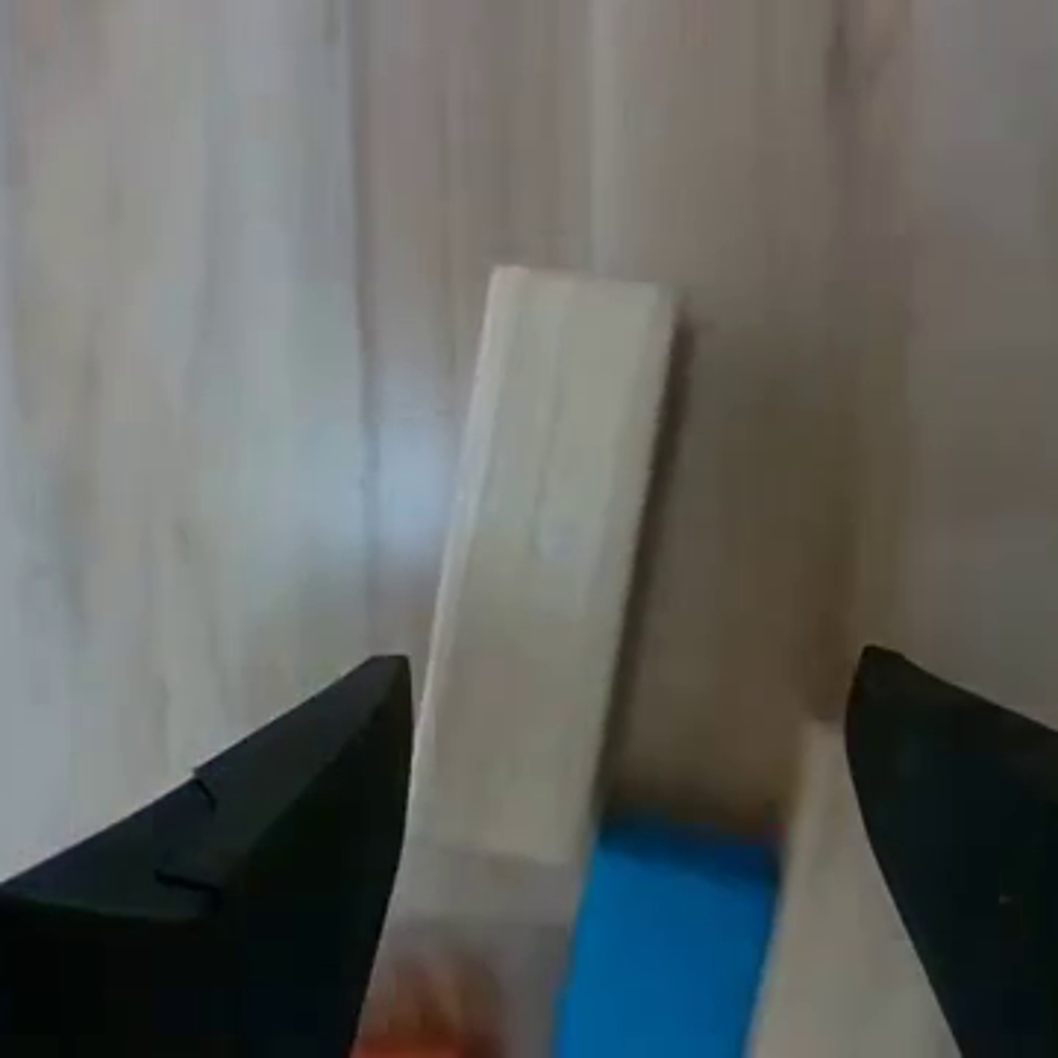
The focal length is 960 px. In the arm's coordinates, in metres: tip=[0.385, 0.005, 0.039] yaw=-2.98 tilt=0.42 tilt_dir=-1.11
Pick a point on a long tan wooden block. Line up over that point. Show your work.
Long tan wooden block: at (577, 333)
Spot straight below the gripper: (635, 678)
Offset right in the image ≈ -0.008 m
Offset up in the image ≈ 0.050 m
Image right, in the arm's axes = (cos(yaw), sin(yaw)) = (cos(-2.98), sin(-2.98)) = (-0.987, -0.161)
Image up, in the arm's axes = (-sin(yaw), cos(yaw)) = (0.161, -0.987)
Move = offset right * image right + offset up * image up = -0.008 * (-0.987, -0.161) + 0.050 * (0.161, -0.987) = (0.016, -0.048) m
New position = tip + move = (0.385, 0.005) + (0.016, -0.048) = (0.401, -0.043) m
Distance to move = sqrt(0.016^2 + (-0.048)^2) = 0.051 m
Already lined up (within 0.02 m)? 0.051 >= 0.02, so no
